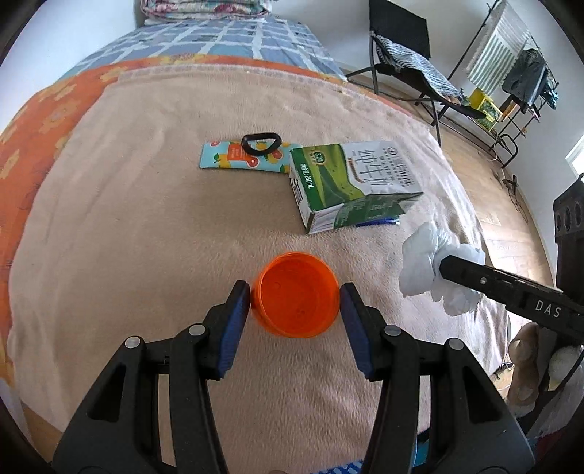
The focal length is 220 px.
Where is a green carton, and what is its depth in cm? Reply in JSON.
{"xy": [343, 185], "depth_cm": 16.7}
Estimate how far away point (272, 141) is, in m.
0.219
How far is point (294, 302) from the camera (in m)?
0.121
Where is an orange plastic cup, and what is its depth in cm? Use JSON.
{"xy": [295, 293], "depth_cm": 12.2}
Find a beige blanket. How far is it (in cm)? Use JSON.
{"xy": [137, 239], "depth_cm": 14.4}
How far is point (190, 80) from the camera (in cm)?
25.8
